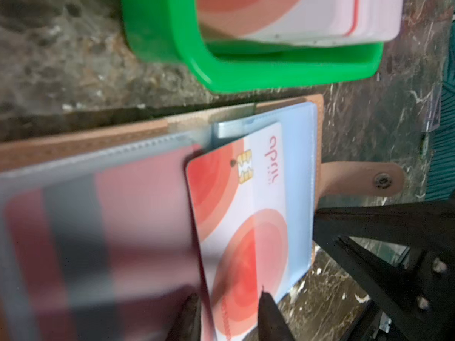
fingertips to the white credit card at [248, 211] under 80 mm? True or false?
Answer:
True.
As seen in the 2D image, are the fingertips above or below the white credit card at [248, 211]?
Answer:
Below.
